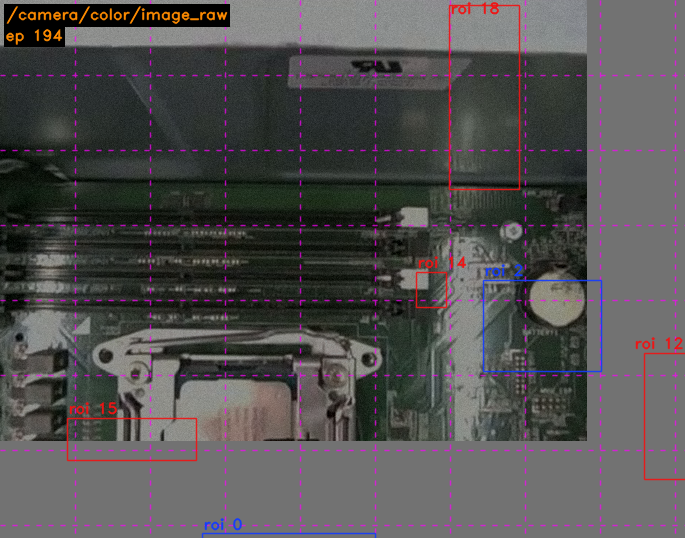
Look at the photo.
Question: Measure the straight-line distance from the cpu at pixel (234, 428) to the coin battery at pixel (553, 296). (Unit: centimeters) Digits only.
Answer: 12.1

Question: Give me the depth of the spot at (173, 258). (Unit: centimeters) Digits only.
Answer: 20.6

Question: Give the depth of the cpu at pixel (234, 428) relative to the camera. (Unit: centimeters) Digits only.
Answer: 19.4

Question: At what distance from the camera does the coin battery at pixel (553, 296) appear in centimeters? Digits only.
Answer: 20.7

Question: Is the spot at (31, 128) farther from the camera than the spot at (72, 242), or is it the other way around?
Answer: spot at (72, 242)

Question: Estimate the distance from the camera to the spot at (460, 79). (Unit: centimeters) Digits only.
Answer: 10.6

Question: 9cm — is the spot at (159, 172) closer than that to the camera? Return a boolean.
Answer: false

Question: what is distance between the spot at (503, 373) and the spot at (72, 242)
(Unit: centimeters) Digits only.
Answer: 16.2

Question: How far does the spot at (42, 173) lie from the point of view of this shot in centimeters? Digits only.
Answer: 20.5

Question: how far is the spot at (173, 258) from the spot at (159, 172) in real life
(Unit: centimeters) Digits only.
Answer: 3.1

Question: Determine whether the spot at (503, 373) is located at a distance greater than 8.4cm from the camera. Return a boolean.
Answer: true

